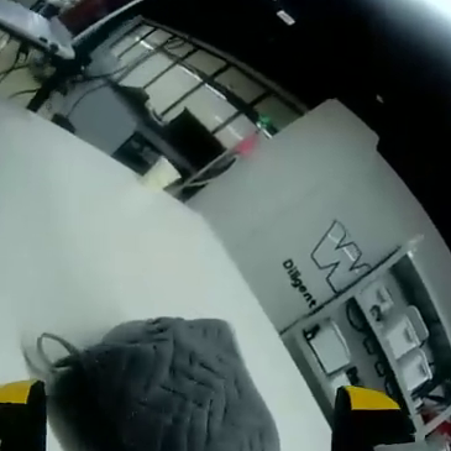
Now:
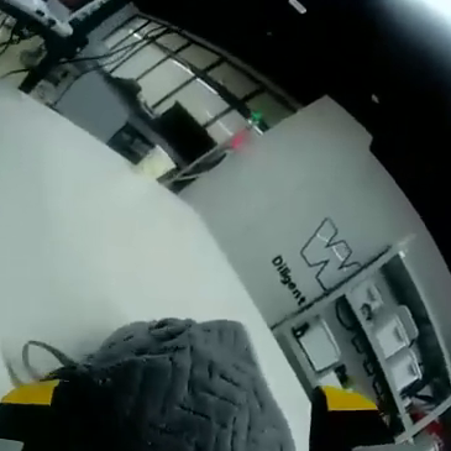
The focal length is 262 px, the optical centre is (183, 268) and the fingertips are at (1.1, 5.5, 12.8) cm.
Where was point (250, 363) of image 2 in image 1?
[233, 356]
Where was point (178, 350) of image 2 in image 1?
[162, 341]
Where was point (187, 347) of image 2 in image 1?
[170, 339]
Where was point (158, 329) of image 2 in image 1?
[152, 325]
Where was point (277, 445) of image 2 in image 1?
[256, 430]
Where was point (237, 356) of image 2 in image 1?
[221, 349]
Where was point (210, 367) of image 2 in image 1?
[191, 356]
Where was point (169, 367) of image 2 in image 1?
[152, 353]
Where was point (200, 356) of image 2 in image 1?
[182, 347]
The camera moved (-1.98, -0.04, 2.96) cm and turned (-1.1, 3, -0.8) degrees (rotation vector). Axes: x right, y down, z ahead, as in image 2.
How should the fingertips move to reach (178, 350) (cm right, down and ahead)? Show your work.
In image 1: (162, 341)
Lens distortion: small
With the camera's turn undone = (162, 341) rotated by (1.1, -3, 0.8) degrees = (147, 336)
Shift in x = 147 − 178 = -31 px
Pixels from centre = 147 − 183 = -36 px
Depth = (focal length × move right − pixels from centre × move ahead) ÷ shift = (262 × (-1.98) − (-36) × 2.96) ÷ (-31) = (-518.76 − (-106.56)) ÷ (-31) = -412.2 ÷ (-31) = 13.3 cm
Right of the camera = (x − centre x) × depth ÷ focal length = (178 − 183) × 13.3 ÷ 262 = -0.3 cm
Down from the camera = (y − centre y) × depth ÷ focal length = (350 − 268) × 13.3 ÷ 262 = 4.2 cm
From the fingertips = (right, down, depth) − fingertips = (-0.3, 4.2, 13.3) − (1.1, 5.5, 12.8) = (-1.4, -1.3, 0.5) cm
Is that point where the fingertips would close? maybe
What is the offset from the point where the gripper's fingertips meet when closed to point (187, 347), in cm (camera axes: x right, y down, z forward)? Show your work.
In image 1: (170, 339)
Lens distortion: small
With the camera's turn undone = (170, 339) rotated by (1.1, -3, 0.8) degrees = (155, 334)
Shift in x = 155 − 187 = -32 px
Pixels from centre = 155 − 183 = -28 px
Depth = (focal length × move right − pixels from centre × move ahead) ÷ shift = (262 × (-1.98) − (-28) × 2.96) ÷ (-32) = (-518.76 − (-82.88)) ÷ (-32) = -435.88 ÷ (-32) = 13.6 cm
Right of the camera = (x − centre x) × depth ÷ focal length = (187 − 183) × 13.6 ÷ 262 = 0.2 cm
Down from the camera = (y − centre y) × depth ÷ focal length = (347 − 268) × 13.6 ÷ 262 = 4.1 cm
From the fingertips = (right, down, depth) − fingertips = (0.2, 4.1, 13.6) − (1.1, 5.5, 12.8) = (-0.9, -1.4, 0.8) cm
Is that point where the fingertips would close? maybe
